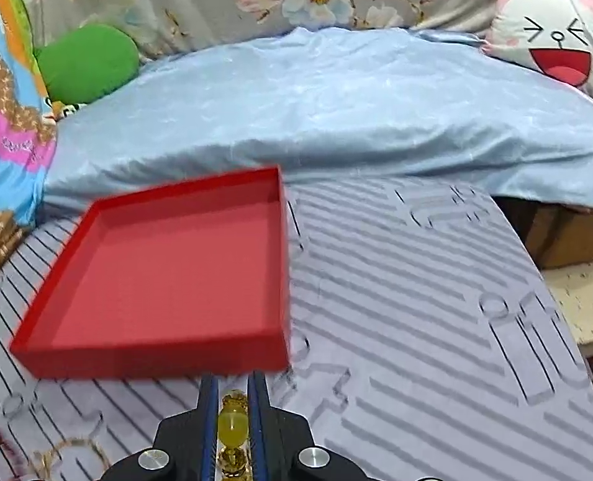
Input: What's the z-distance of pixel column 128, row 248 from the camera (centimetres)?
Output: 42.5
Input: Judging by depth only, is pixel column 446, row 414 nearer to the viewer than pixel column 225, row 11?
Output: yes
Input: Okay, pixel column 200, row 64 versus pixel column 422, row 473: which one's closer to the camera?
Output: pixel column 422, row 473
Input: please estimate depth for pixel column 103, row 70
Measure in centimetres.
Output: 100.1
Input: How far back from the lens is pixel column 336, row 46 (centimetres)?
Output: 100.5
Input: distance from pixel column 103, row 70 to pixel column 200, row 64 (centimetres)?
Output: 30.3
